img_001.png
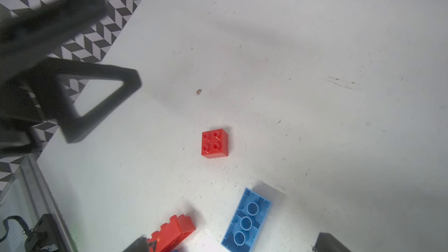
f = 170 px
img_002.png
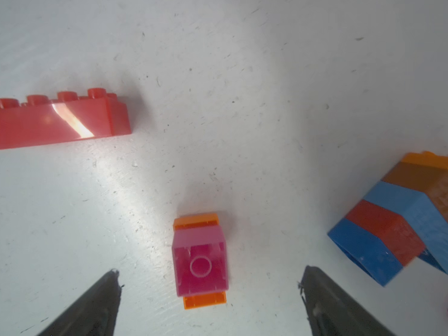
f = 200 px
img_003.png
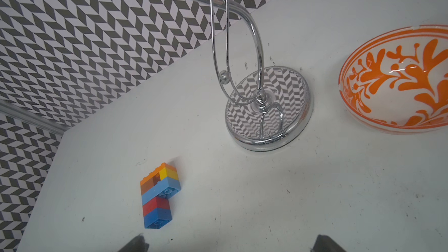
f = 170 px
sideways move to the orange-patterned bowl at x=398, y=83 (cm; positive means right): 20
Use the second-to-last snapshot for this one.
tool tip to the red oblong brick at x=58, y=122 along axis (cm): 4
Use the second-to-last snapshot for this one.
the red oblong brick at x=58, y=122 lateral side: left
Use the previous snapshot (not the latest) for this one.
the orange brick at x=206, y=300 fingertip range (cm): 6
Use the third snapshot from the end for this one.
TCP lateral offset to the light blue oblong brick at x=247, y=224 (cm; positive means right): 2
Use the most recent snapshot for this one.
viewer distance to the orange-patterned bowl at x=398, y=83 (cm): 20
